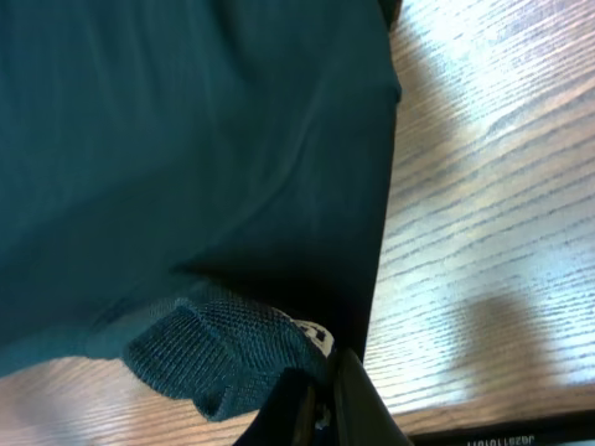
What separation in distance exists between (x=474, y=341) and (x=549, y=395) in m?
0.06

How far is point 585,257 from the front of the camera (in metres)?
0.23

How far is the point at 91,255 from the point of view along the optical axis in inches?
13.74

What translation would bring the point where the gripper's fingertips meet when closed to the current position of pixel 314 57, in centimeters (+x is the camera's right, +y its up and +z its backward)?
(0.4, 13.3, -14.3)

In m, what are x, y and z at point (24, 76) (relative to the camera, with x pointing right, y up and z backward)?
(-0.214, 0.116, -0.328)

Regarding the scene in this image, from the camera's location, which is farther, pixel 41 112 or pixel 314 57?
pixel 41 112

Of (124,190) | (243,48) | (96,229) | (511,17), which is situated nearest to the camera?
(511,17)

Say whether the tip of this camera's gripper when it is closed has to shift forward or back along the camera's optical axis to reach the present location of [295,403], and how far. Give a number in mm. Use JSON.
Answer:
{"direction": "back", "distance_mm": 29}

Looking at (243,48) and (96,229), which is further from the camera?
(96,229)

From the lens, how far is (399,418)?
296 mm

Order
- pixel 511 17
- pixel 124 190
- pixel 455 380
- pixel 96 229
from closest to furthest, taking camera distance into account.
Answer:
pixel 511 17 < pixel 455 380 < pixel 124 190 < pixel 96 229

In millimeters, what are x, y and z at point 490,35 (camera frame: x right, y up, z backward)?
(108, 105, -216)

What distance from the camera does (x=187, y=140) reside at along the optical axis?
0.924 feet

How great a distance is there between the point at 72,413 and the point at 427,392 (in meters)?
0.43

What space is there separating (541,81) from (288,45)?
146 millimetres

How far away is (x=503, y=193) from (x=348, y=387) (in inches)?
8.25

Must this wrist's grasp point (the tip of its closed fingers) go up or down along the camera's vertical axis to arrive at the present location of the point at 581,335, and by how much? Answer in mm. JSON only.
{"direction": "down", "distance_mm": 37}

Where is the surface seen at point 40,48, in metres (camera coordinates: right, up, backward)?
(-0.195, 0.133, -0.316)

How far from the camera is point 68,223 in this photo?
1.145 ft

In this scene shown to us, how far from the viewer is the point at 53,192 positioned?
345mm

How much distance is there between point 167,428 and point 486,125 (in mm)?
422

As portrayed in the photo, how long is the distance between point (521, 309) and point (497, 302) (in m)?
0.01

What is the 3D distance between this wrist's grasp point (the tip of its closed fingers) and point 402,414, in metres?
0.25

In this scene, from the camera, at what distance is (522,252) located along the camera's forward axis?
0.24 metres

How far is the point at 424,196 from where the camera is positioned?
25.7cm

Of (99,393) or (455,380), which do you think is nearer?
(455,380)

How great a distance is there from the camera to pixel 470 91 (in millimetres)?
228
